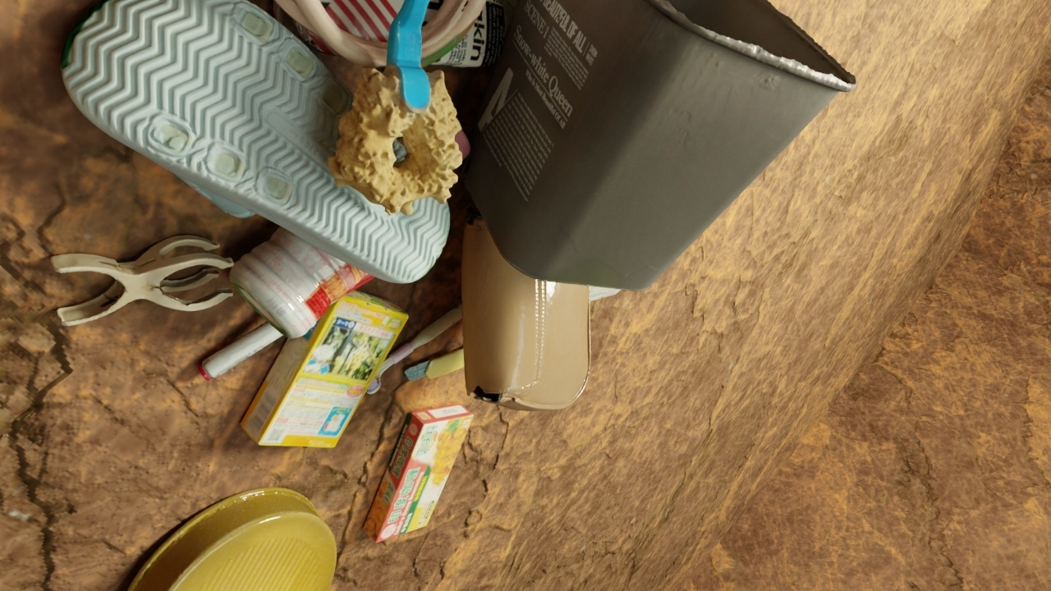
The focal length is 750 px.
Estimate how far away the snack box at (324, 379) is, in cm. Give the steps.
Edges: (367, 293), (280, 446)
True span ≈ 14.6 cm
Apparent span = √((367 - 280)² + (446 - 293)²) = 176 px
Depth = focal length · true span / apparent span = 750 · 14.6 / 176 = 62.2 cm
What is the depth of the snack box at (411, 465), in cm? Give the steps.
Edges: (442, 407), (390, 537)
True span ≈ 15.3 cm
Apparent span = √((442 - 390)² + (537 - 407)²) = 140 px
Depth = focal length · true span / apparent span = 750 · 15.3 / 140 = 82.0 cm
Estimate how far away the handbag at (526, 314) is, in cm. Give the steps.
Edges: (484, 220), (484, 400)
True span ≈ 16.6 cm
Apparent span = 400 - 220 = 180 px
Depth = focal length · true span / apparent span = 750 · 16.6 / 180 = 69.2 cm
